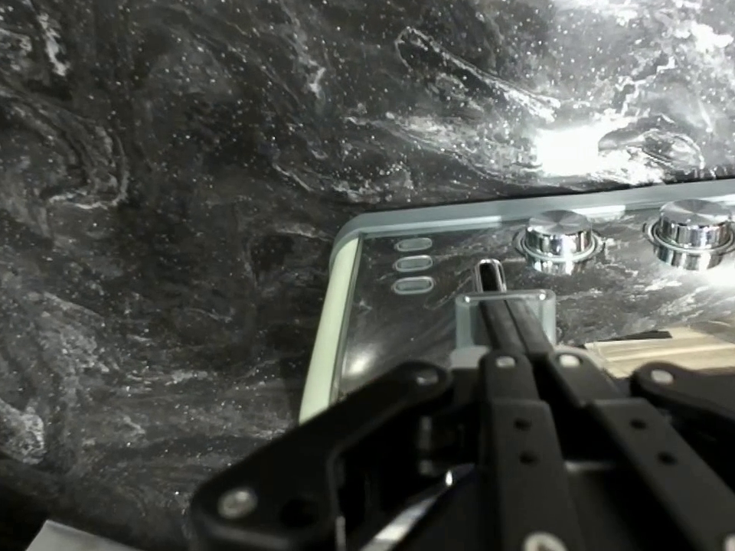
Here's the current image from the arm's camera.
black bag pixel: no black bag in view
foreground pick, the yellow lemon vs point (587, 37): no yellow lemon in this image
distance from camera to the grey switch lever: 16.8cm
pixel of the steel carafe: not in the image
